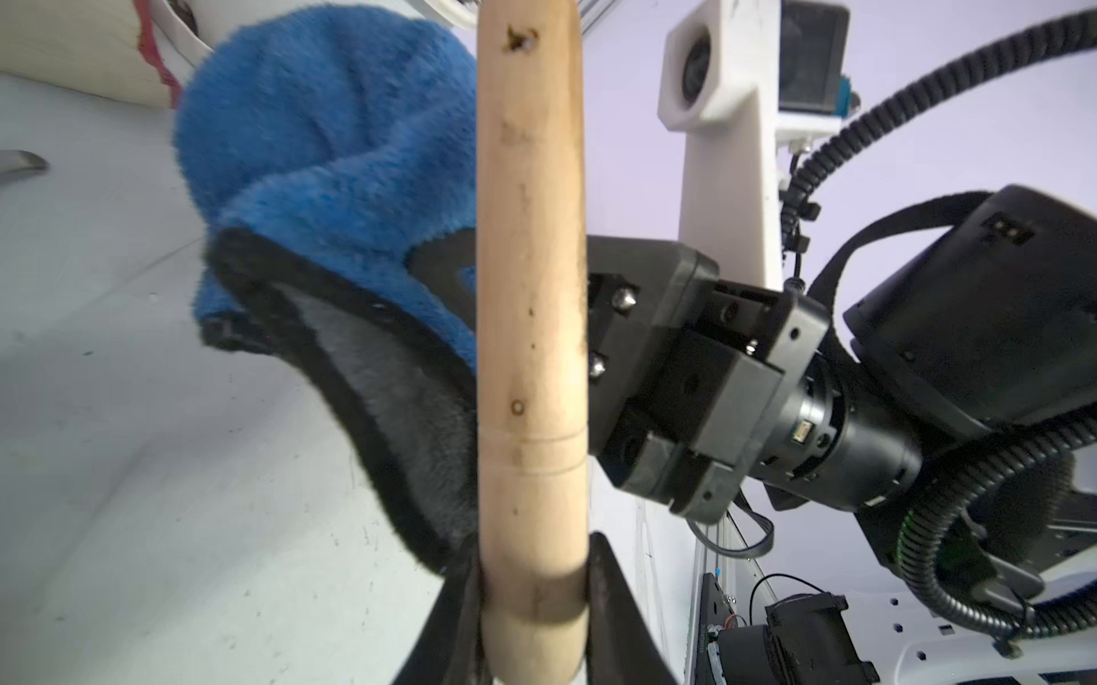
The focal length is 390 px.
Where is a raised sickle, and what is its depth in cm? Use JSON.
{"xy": [531, 296], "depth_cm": 7.1}
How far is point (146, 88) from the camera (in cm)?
19.7
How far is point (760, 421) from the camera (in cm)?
10.0
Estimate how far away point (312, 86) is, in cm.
11.1
